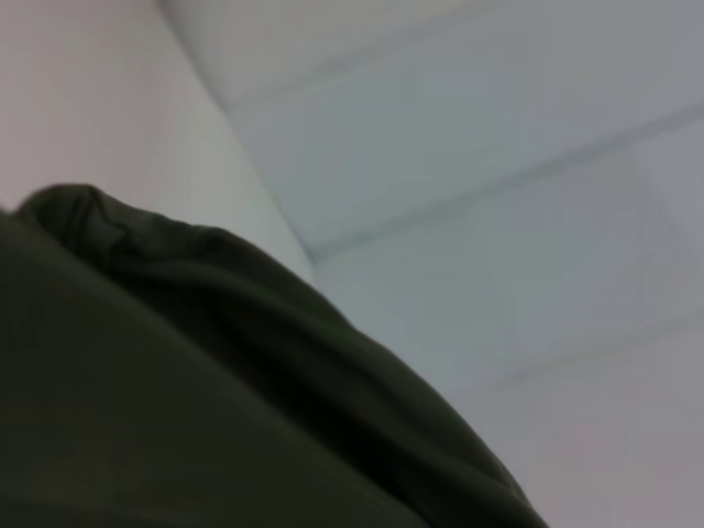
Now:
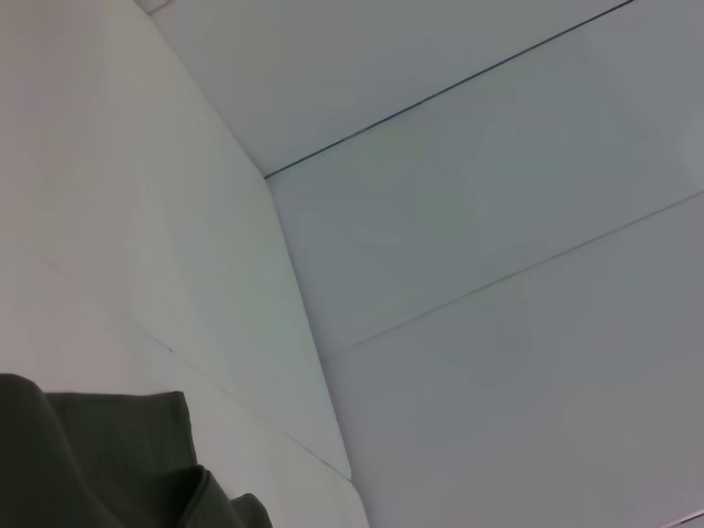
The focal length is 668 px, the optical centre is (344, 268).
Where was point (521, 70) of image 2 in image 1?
[554, 163]
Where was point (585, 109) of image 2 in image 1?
[615, 204]
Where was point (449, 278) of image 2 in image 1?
[474, 360]
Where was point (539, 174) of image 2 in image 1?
[567, 264]
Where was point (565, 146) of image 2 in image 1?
[594, 239]
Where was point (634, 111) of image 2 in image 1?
[663, 209]
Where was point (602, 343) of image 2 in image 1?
[624, 438]
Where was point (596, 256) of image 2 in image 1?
[622, 350]
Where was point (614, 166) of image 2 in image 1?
[642, 262]
